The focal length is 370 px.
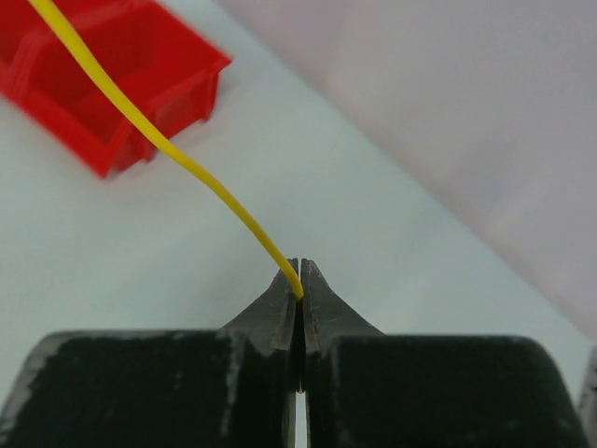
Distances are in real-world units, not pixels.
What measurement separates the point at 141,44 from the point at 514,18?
1.297 feet

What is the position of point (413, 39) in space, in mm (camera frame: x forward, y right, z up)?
(408, 125, 210)

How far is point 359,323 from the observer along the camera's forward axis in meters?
0.08

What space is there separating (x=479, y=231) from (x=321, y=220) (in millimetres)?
228

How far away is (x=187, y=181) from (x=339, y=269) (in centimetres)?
19.2

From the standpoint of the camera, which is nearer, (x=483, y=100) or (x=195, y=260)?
(x=195, y=260)

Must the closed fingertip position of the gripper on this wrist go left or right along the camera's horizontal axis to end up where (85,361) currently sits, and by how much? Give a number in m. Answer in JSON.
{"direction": "left", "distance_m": 0.019}

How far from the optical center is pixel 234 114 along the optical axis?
464 millimetres

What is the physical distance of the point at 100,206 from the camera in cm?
35.5

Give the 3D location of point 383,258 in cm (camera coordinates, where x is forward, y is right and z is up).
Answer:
(43.1, 9.6, -3.8)

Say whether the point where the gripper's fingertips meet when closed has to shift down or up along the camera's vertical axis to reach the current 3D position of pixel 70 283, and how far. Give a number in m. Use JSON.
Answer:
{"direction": "down", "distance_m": 0.033}

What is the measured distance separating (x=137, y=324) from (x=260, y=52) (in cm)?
41.5

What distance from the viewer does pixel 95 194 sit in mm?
359

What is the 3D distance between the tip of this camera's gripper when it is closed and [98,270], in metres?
0.26

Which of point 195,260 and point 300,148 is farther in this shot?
point 300,148

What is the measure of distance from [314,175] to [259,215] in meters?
0.10

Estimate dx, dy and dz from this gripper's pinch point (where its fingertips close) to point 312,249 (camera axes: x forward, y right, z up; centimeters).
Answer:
(25.7, 1.2, -0.9)

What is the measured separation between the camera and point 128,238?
1.143 ft

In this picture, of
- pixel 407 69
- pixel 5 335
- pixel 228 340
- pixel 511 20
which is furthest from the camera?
pixel 407 69

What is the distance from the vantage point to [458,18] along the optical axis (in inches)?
14.50

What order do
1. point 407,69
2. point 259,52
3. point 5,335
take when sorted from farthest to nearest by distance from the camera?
point 259,52, point 407,69, point 5,335

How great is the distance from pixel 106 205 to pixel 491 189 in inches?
17.25

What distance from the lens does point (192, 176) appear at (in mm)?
402

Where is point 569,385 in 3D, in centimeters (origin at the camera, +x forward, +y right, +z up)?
(43.3, 32.0, -19.2)

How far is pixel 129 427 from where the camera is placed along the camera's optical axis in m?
0.03

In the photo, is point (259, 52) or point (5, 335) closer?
point (5, 335)

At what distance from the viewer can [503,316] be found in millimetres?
448
